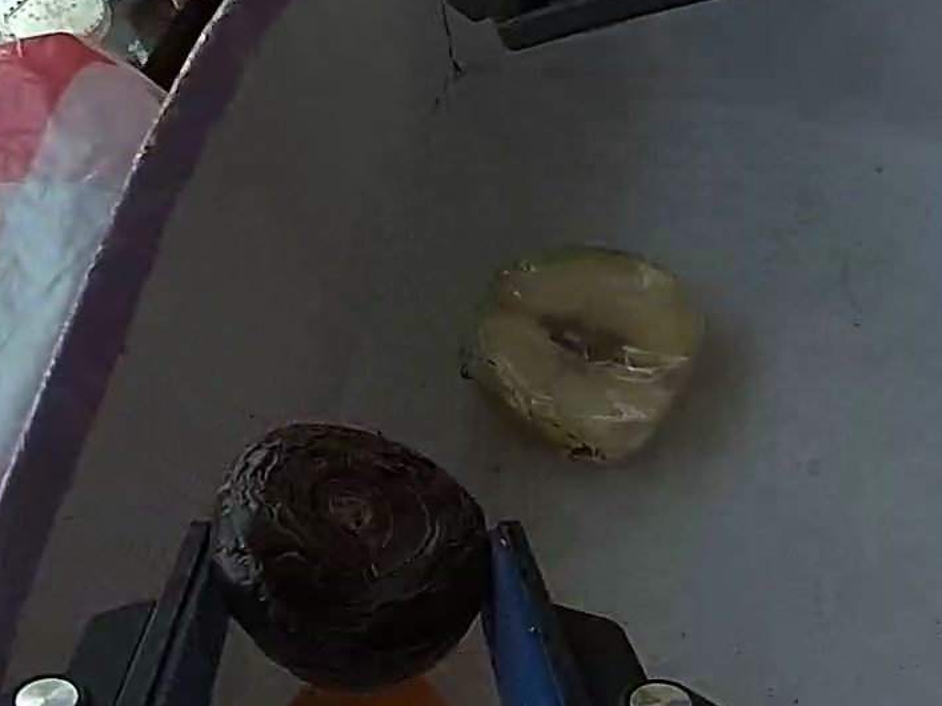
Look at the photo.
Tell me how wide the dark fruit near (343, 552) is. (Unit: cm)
4.0 centimetres
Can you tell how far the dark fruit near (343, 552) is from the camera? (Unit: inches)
4.2 inches
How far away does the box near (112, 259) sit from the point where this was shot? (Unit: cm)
14.9 centimetres
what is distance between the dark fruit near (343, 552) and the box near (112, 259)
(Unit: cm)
7.5 centimetres
